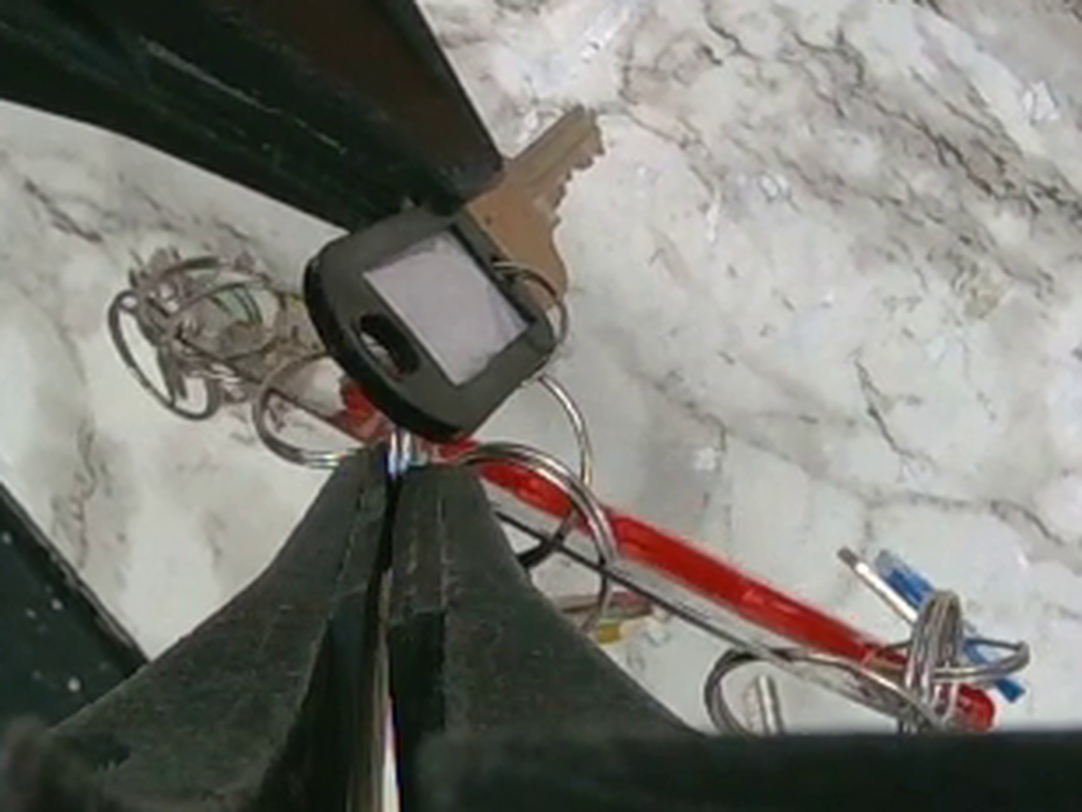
how wide would u say the black tag is
Answer: Approx. 2.4cm.
Depth of the black tag from the viewer?
Answer: Approx. 14.9cm.
